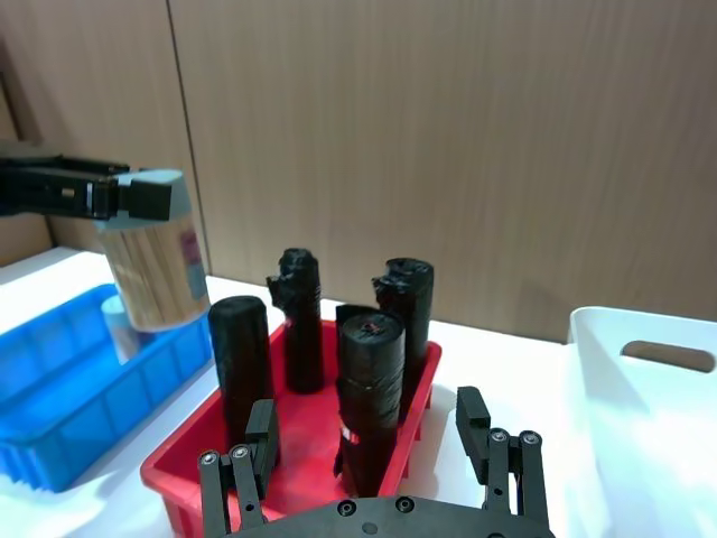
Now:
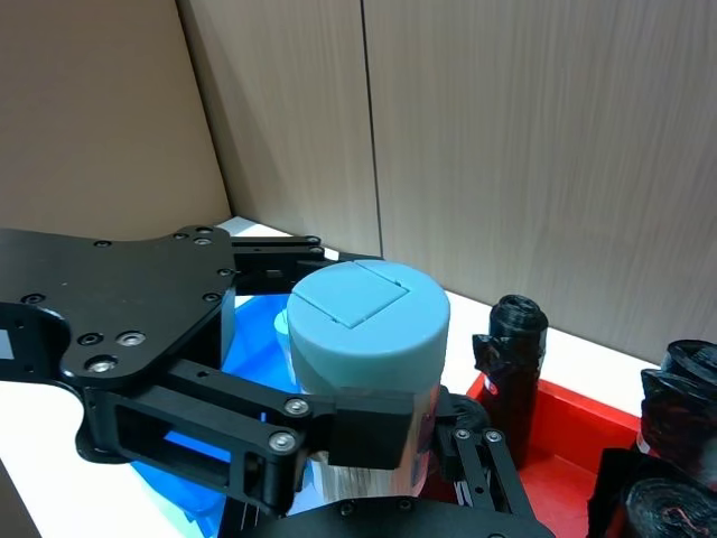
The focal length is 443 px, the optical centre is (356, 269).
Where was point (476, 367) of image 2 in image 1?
[274, 304]
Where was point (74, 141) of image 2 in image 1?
out of view
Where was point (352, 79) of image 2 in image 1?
[171, 109]
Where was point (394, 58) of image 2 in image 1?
[206, 93]
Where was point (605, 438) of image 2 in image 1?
hidden
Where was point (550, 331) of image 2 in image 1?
hidden
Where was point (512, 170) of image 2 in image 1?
[304, 179]
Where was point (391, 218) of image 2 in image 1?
[214, 228]
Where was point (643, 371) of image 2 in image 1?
[374, 278]
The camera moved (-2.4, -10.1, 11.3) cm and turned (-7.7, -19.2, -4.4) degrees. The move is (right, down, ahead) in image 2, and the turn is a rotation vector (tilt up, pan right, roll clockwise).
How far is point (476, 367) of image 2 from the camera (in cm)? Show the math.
Same point in image 1: (274, 304)
Lens distortion: small
With the camera's turn undone = (274, 304) rotated by (7.7, 19.2, 4.4) degrees = (424, 243)
Disparity in y = 243 - 367 = -124 px
Pixels from centre = 243 - 269 = -26 px
Depth = (focal length * move down - pixels from centre * move ahead) / disparity = (443 * (-10.1) - (-26) * 11.3) / (-124) = (-4474.3 - (-293.8)) / (-124) = -4180.5 / (-124) = 33.7 cm
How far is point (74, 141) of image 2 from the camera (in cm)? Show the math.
Same point in image 1: out of view, so can't triangulate
Depth by eye ~ 66.0 cm
